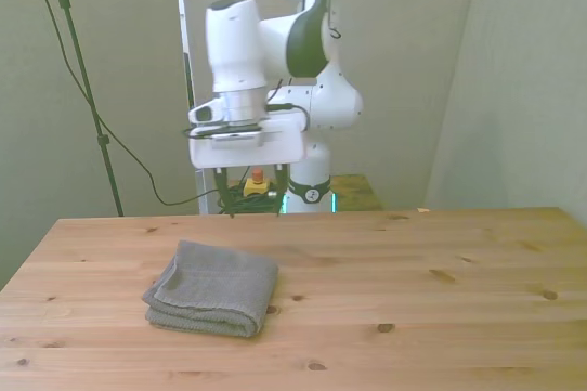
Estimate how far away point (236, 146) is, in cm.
71.6
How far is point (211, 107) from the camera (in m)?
0.680
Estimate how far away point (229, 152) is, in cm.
72.4
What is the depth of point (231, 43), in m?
0.625
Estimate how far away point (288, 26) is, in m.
0.665
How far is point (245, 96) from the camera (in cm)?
65.7
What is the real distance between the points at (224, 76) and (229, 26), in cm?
6.8
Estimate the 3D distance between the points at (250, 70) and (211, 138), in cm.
12.9
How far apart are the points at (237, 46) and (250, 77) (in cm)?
4.9
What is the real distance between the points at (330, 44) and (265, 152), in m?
0.197
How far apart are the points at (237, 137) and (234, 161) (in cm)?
4.2
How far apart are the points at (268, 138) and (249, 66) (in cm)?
11.3
